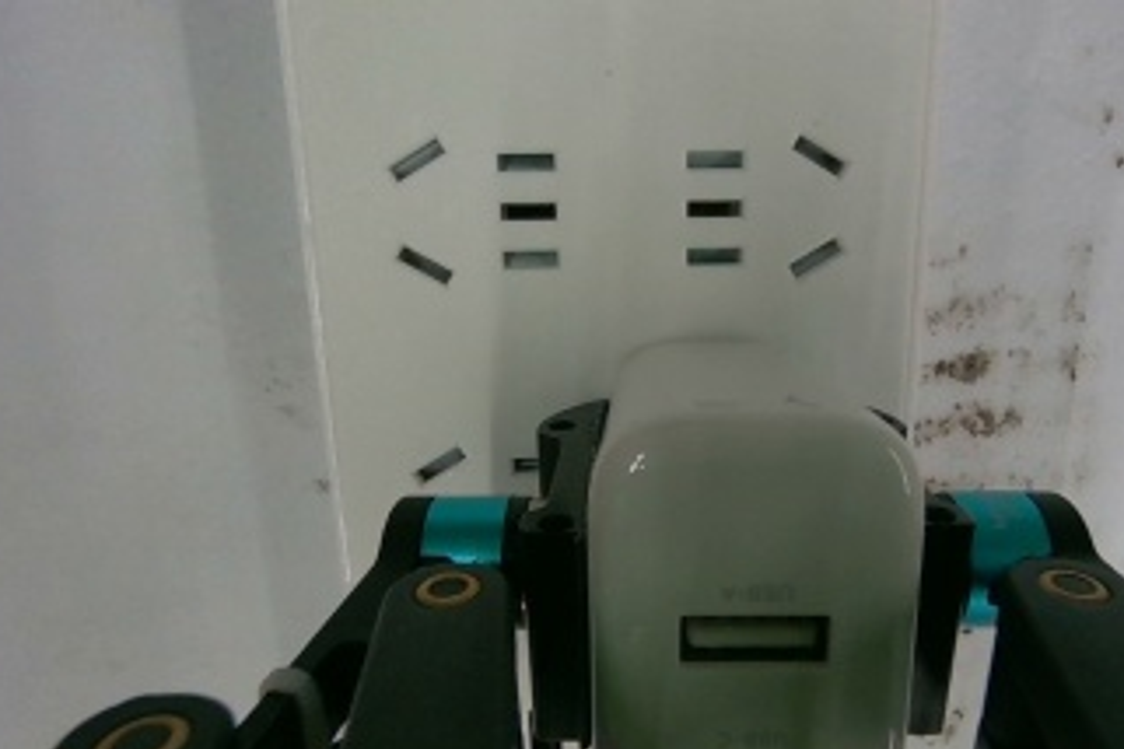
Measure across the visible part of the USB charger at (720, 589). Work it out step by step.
Physical span ~ 2.9 cm
Opposite edges: (590, 589), (919, 589)
Apparent span = 919 - 590 = 329 px
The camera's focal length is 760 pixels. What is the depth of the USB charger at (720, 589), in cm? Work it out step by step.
Depth = focal length * physical span / apparent span = 760 * 2.9 / 329 = 6.7 cm
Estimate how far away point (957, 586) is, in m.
0.078
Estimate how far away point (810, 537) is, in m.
0.066
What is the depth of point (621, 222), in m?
0.103
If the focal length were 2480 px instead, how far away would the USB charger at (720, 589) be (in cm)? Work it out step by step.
Depth = focal length * physical span / apparent span = 2480 * 2.9 / 329 = 21.9 cm
